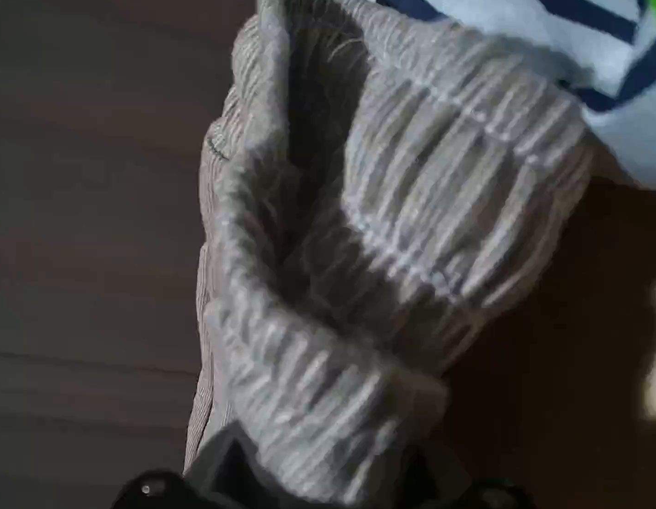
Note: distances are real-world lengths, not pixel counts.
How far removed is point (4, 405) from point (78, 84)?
680 mm

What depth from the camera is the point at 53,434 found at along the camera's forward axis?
0.914m

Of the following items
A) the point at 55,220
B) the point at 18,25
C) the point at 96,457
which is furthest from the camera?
the point at 96,457

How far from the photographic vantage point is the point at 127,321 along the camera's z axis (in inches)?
34.94

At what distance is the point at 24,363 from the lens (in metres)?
0.848

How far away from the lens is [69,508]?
0.986 m

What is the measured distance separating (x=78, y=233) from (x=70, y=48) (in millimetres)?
323

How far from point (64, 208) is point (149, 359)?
0.357 meters

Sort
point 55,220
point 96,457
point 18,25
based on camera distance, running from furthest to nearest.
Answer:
point 96,457
point 55,220
point 18,25

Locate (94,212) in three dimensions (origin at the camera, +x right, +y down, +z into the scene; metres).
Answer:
(-0.427, -0.080, 0.795)

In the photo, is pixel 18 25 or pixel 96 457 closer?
pixel 18 25

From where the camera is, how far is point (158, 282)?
87.9cm

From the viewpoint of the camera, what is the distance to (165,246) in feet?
2.816

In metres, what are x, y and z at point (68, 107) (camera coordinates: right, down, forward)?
(-0.438, -0.251, 0.720)

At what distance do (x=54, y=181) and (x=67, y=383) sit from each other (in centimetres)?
43.0

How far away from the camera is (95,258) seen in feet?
2.708

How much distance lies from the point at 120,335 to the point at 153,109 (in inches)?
18.01

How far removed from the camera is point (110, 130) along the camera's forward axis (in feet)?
2.475

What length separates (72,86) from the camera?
2.325 ft

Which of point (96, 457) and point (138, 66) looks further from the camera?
point (96, 457)

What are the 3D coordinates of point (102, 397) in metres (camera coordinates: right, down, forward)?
(-0.492, 0.309, 0.925)

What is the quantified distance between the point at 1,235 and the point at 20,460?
535mm
